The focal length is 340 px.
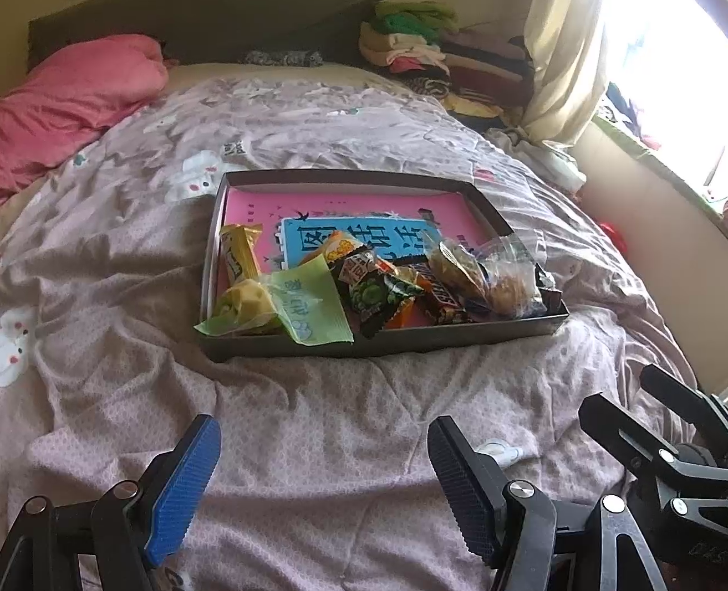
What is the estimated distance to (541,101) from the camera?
56.07 inches

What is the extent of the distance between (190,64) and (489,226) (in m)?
1.935

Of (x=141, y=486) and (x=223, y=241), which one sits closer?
(x=141, y=486)

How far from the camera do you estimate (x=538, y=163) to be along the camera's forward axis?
4.319 feet

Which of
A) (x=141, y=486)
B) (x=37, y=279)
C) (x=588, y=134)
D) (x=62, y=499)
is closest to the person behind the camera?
(x=141, y=486)

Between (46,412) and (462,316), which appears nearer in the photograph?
(46,412)

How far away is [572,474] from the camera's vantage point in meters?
0.198

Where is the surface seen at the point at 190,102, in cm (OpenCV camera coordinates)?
(-39.3, -47.5, 64.7)

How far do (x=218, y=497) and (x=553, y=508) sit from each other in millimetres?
159

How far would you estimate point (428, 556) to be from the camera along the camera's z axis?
0.496 feet

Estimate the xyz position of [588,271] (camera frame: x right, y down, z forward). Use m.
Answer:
(0.288, -0.037, 0.370)

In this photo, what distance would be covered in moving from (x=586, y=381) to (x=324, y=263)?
0.250 meters

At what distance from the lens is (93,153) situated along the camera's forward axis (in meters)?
0.431

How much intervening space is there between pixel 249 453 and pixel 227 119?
0.603m

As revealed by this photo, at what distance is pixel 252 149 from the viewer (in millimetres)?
464

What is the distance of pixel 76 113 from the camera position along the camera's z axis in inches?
16.73

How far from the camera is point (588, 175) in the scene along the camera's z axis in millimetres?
1490

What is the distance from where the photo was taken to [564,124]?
53.74 inches

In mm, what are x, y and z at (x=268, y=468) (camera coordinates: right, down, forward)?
(-53, 97, 170)

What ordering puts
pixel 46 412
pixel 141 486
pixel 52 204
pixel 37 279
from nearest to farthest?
1. pixel 141 486
2. pixel 46 412
3. pixel 37 279
4. pixel 52 204

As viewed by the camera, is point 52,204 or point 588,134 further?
point 588,134

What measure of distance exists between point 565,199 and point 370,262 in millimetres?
553

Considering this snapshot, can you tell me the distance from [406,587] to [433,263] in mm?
240
